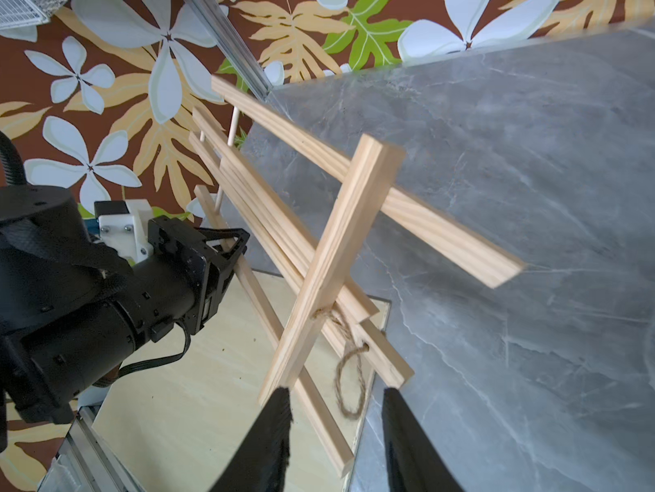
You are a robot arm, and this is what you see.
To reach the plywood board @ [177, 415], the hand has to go left.
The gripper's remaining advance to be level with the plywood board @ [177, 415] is 19 centimeters.
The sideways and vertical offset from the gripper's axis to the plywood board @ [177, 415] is 23 centimeters to the left and 29 centimeters down.
